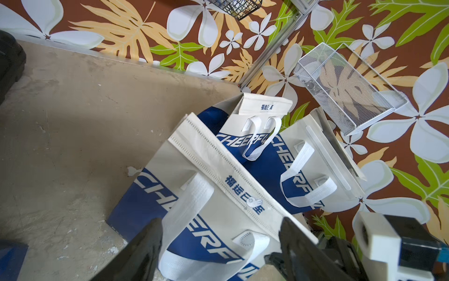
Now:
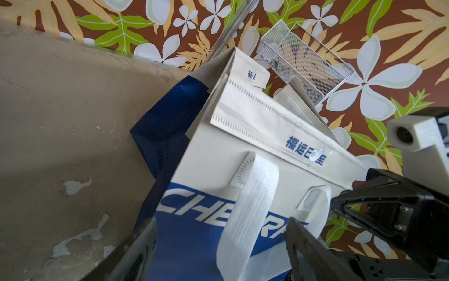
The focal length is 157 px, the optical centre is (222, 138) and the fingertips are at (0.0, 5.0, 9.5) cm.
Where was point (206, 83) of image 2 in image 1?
[227, 111]
